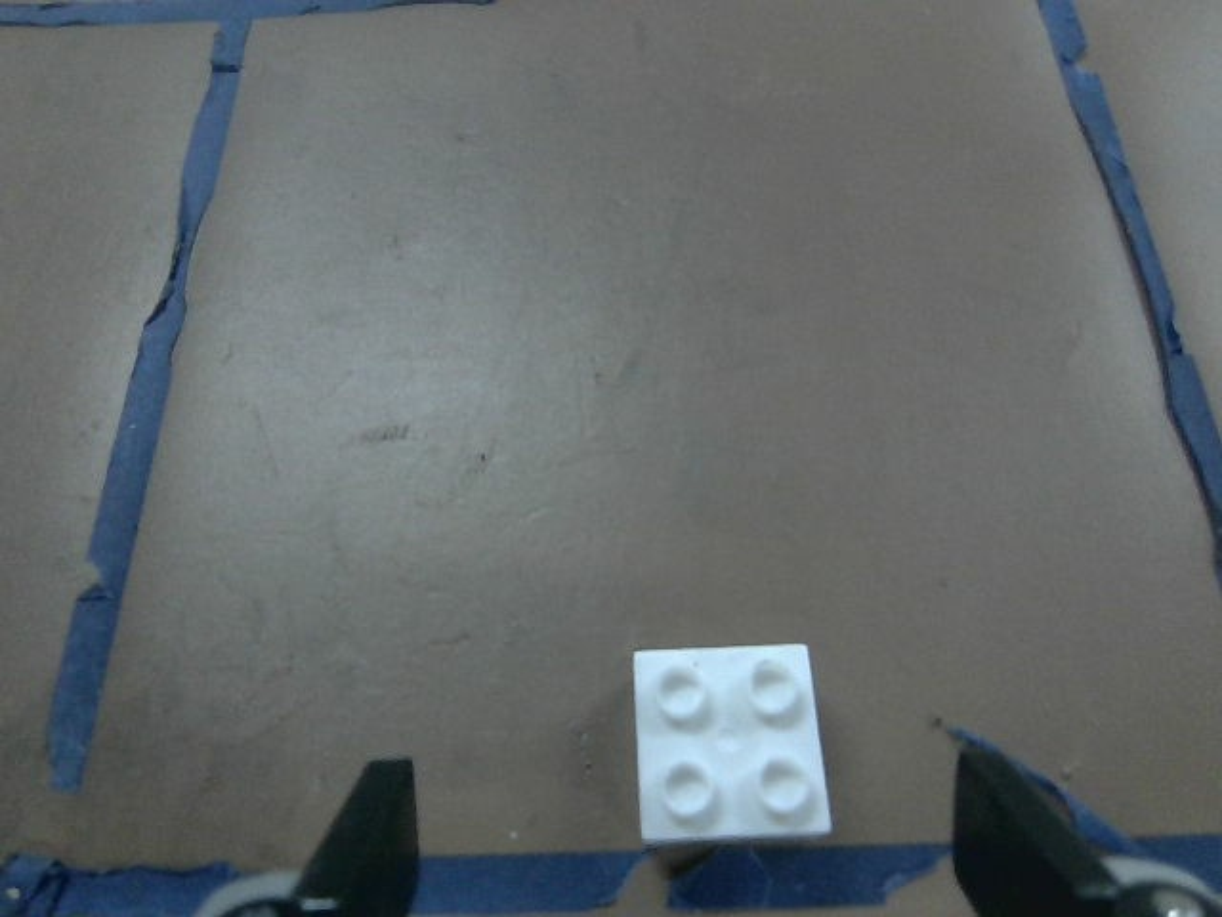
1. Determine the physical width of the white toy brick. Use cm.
3.1
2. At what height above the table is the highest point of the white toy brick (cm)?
2.4
